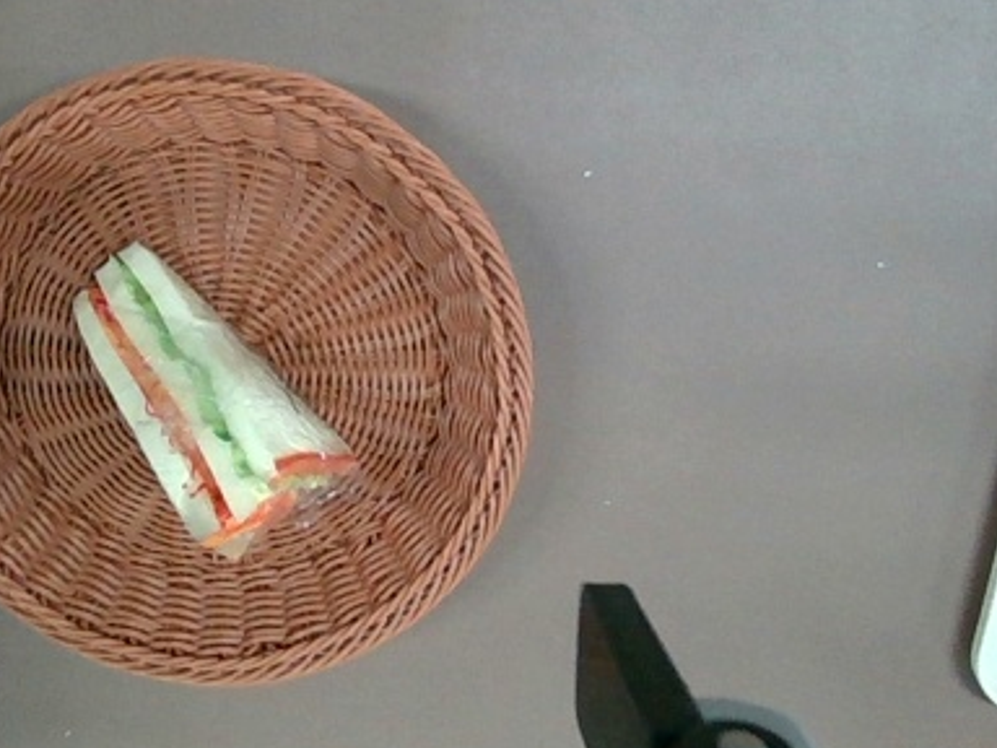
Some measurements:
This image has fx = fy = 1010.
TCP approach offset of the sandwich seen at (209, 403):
9.6 in
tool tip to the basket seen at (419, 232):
12.2 in
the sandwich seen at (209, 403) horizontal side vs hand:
Left
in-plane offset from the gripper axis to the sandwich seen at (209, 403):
Left: 2.0 in, down: 1.6 in
